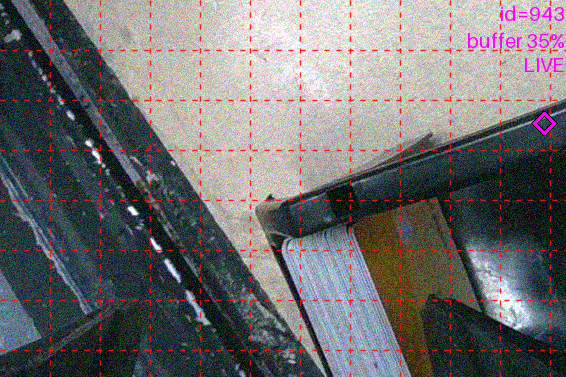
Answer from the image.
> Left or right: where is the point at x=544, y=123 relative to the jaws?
right
